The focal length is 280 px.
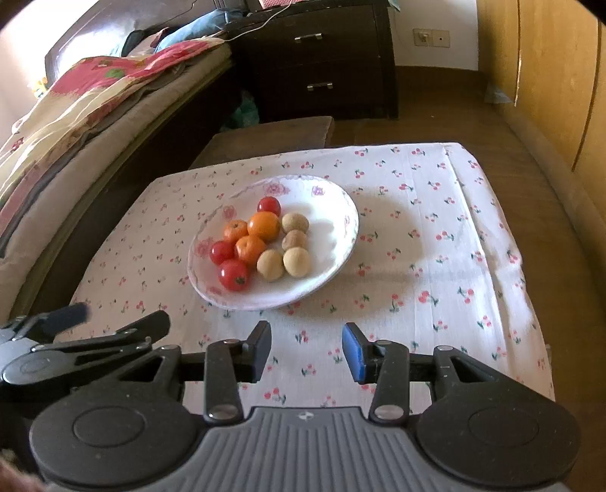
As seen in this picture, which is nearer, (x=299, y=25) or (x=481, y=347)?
(x=481, y=347)

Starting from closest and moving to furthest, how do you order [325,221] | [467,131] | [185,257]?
[325,221] → [185,257] → [467,131]

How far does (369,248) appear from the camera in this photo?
0.279 metres

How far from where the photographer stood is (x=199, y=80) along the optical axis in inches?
25.81

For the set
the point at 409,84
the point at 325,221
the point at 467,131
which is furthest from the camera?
the point at 409,84

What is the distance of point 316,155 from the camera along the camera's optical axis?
0.391 metres

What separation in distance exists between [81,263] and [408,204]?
1.668 ft

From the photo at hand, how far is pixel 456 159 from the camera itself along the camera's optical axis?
32.7 cm

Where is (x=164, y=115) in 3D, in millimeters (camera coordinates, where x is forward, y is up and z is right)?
(556, 357, -344)

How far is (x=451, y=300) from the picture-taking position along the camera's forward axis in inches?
8.80

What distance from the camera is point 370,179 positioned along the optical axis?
13.52 inches

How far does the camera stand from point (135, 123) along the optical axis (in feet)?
1.519

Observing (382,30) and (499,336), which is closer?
(499,336)

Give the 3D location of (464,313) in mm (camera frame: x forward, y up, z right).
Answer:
(213, -44, 136)

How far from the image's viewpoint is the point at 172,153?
0.593 m

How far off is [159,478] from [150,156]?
64.4 centimetres

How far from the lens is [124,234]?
403 millimetres

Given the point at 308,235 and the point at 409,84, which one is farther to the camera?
the point at 409,84

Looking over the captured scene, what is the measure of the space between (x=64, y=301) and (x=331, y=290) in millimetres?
420

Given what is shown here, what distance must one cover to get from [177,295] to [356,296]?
20.1cm

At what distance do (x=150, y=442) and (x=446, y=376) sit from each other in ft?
0.248

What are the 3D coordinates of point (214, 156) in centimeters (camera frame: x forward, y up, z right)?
(50.8, 20.8, -18.0)

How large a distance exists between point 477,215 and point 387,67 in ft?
2.627
